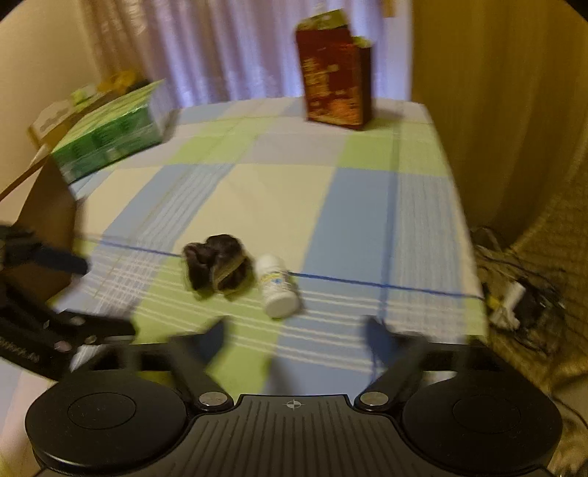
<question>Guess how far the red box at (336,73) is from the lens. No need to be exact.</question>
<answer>14 inches</answer>
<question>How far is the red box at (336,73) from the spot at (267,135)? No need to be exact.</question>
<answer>6 inches</answer>
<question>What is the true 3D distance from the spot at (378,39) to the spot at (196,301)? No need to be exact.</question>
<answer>54 inches</answer>
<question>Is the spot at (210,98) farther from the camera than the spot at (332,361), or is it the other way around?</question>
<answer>the spot at (210,98)</answer>
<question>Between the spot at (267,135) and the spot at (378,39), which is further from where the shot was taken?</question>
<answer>the spot at (378,39)</answer>
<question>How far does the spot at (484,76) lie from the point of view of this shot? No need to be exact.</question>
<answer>15 inches</answer>
